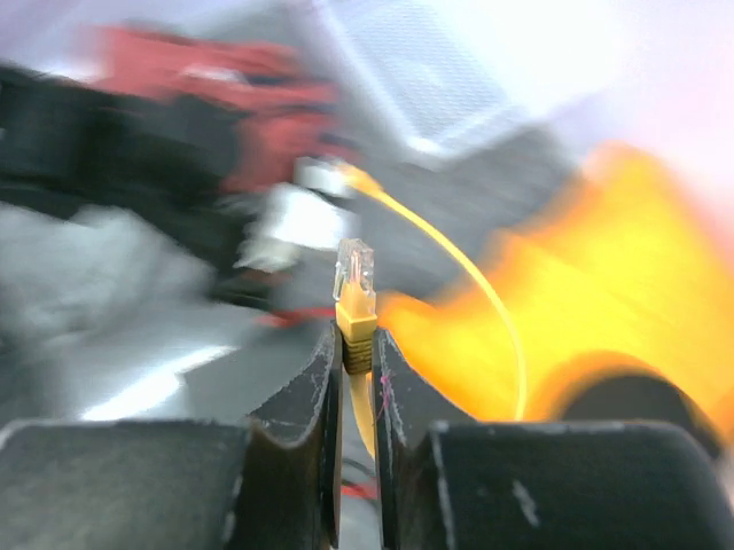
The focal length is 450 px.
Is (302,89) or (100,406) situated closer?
(100,406)

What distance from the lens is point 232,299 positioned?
0.435 metres

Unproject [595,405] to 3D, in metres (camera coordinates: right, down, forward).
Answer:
(0.202, 0.113, 0.389)

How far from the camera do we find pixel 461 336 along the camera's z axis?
428mm

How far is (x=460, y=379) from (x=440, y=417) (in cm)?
35.0

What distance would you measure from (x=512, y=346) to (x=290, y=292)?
0.261 meters

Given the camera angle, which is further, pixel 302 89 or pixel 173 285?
pixel 302 89

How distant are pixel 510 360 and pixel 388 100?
16.27 inches

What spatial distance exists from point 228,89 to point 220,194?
1.154 feet

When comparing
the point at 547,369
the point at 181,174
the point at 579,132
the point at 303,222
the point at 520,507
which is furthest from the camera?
the point at 579,132

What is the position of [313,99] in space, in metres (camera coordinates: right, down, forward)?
(-0.072, -0.249, 0.629)

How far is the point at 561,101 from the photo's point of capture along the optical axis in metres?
0.577

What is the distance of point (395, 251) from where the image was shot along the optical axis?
572 mm

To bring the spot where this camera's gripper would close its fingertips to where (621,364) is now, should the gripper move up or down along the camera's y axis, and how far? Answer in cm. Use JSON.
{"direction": "down", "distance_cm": 6.0}

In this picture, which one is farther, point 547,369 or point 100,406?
point 100,406

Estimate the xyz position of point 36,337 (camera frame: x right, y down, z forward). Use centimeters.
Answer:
(-35.6, 6.7, 48.1)

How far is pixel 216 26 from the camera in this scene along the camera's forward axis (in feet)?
2.135

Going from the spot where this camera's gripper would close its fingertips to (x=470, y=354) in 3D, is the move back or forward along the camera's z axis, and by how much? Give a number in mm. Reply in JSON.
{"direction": "forward", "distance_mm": 271}

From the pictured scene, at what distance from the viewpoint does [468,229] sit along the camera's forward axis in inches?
23.32

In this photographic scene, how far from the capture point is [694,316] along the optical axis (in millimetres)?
426

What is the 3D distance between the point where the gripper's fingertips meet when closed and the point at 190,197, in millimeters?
231

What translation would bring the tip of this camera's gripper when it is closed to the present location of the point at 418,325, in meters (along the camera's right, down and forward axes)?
(0.053, 0.027, 0.283)

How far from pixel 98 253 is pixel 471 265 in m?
0.450

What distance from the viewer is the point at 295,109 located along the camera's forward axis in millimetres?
619

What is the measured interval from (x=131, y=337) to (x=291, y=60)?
0.437 metres

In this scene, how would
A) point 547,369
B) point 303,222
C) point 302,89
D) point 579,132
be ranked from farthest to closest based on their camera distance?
point 302,89 > point 579,132 > point 547,369 > point 303,222

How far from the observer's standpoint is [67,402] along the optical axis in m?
0.477
